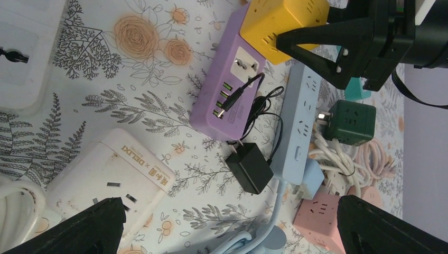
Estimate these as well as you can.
Does nudging the plug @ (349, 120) on its right side, as the camera sees it, move it closer or farther, relative to the black adapter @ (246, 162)?
closer
Putting the plug into the spot the black adapter currently occupies means moving it which way in the image, right or left?
left
Turn the image a quarter turn anticlockwise: which of the plug or the black adapter is then nearer the right-hand edge?
the black adapter
